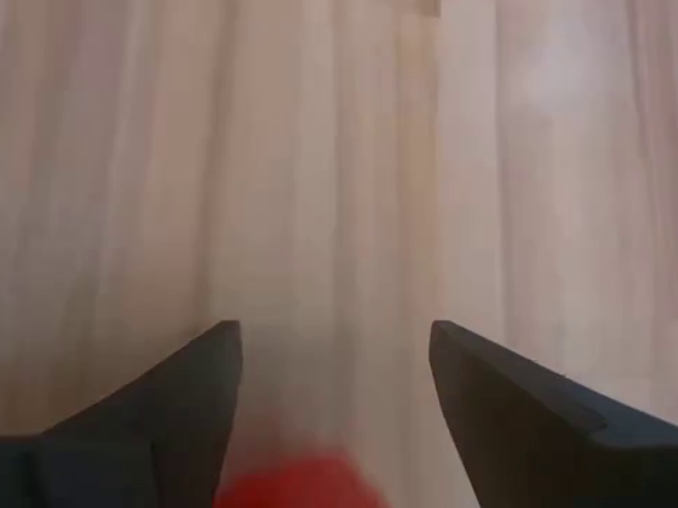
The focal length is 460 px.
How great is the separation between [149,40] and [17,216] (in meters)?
0.051

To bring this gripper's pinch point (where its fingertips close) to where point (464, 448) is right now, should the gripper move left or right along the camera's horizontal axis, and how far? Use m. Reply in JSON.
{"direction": "right", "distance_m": 0.024}

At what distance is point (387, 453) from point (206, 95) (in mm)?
102

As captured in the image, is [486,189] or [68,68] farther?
[486,189]

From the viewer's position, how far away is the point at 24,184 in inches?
3.56

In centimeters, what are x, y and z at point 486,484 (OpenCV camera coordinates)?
(2.6, 4.2, 8.4)

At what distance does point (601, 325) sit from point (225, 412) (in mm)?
131

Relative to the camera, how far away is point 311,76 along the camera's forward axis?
12.4cm

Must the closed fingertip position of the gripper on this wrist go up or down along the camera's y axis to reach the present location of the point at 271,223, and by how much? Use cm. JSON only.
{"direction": "up", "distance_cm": 2.7}

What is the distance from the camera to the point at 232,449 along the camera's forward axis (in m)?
0.103

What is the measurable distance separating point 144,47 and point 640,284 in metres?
0.176

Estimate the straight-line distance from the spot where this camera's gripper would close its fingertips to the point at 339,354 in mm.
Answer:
10

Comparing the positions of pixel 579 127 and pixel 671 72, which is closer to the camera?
pixel 579 127

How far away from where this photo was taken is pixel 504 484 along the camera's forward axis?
0.078 metres

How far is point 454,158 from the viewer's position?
0.141 meters

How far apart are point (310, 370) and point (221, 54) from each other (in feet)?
0.271

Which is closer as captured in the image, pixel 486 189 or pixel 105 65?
pixel 105 65

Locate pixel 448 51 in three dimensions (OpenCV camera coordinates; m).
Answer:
(0.034, -0.063, 0.146)

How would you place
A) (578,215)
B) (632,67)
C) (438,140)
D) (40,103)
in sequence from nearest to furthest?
(40,103), (438,140), (578,215), (632,67)

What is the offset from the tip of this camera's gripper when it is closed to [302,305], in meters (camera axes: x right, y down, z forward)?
(-0.010, -0.006, 0.005)

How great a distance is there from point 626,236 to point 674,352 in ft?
0.149

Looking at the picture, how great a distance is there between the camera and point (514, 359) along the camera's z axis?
8.6 cm

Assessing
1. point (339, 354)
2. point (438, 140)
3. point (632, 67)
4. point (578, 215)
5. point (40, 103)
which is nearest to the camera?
point (40, 103)

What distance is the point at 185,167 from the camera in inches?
4.17

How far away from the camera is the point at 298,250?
0.380 feet

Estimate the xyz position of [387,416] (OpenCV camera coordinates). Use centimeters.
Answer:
(1.2, 4.3, 12.1)

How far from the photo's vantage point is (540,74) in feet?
0.533
